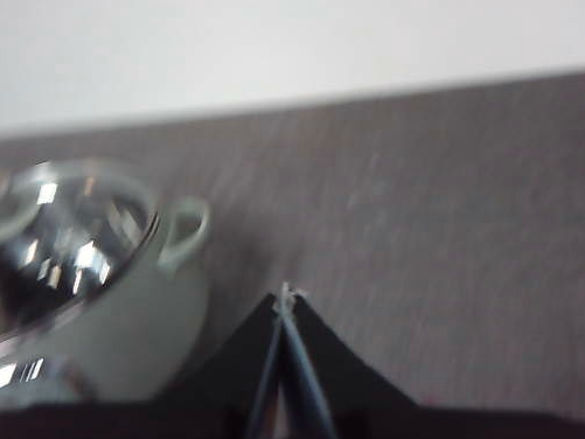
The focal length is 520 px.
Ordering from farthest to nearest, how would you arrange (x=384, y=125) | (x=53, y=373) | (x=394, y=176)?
(x=384, y=125)
(x=394, y=176)
(x=53, y=373)

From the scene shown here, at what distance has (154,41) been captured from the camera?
2.674ft

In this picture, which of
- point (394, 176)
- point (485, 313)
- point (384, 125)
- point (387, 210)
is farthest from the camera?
point (384, 125)

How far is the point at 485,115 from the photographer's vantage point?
0.667 meters

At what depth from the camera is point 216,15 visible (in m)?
0.764

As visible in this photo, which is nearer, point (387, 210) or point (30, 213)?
point (30, 213)

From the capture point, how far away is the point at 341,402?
0.081 metres

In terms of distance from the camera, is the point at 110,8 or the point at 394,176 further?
the point at 110,8

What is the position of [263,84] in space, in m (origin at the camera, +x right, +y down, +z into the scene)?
(-0.046, -0.213, 0.823)

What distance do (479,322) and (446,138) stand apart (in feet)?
0.942

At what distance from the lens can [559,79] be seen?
68.8 cm

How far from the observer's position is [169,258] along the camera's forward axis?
40.3cm

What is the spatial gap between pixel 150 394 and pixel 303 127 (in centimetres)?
45.3

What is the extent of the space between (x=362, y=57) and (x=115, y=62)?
0.407 meters

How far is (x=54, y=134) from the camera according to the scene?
957 mm

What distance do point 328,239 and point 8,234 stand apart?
29.5 centimetres

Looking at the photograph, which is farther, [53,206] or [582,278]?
[53,206]

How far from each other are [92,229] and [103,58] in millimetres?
464

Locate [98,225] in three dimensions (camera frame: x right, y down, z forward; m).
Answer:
(-0.185, 0.006, 0.502)

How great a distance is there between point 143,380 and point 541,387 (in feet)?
0.949

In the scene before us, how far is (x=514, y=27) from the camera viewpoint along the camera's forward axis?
2.233ft

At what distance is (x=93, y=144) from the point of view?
2.886ft

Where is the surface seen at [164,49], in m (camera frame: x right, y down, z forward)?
(-0.202, -0.268, 0.821)
